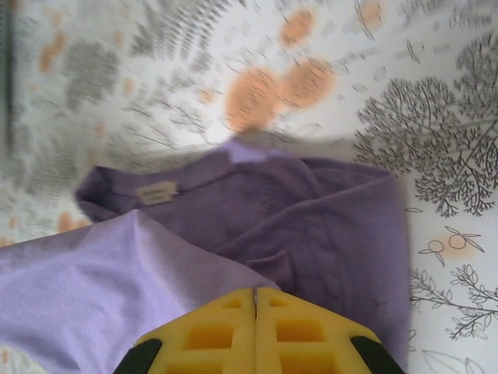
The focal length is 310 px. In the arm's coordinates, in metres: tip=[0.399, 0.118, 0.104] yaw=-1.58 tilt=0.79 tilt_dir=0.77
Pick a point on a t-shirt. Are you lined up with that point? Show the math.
T-shirt: at (312, 218)
Where the gripper would land if lowered straight down: (345, 263)
Error right in the picture ≈ -0.017 m
Error up in the picture ≈ 0.024 m
Picture right, in the arm's axes = (cos(yaw), sin(yaw)) = (cos(-1.58), sin(-1.58)) = (-0.009, -1.000)
Picture up, in the arm's axes = (-sin(yaw), cos(yaw)) = (1.000, -0.009)
Move = error right · picture right + error up · picture up = -0.017 · (-0.009, -1.000) + 0.024 · (1.000, -0.009) = (0.024, 0.017) m
Target = tip + move = (0.399, 0.118) + (0.024, 0.017) = (0.423, 0.135) m
Length of the move = √(0.024² + 0.017²) = 0.029 m
Lined up (within 0.02 m)? 0.029 ≥ 0.02, so no
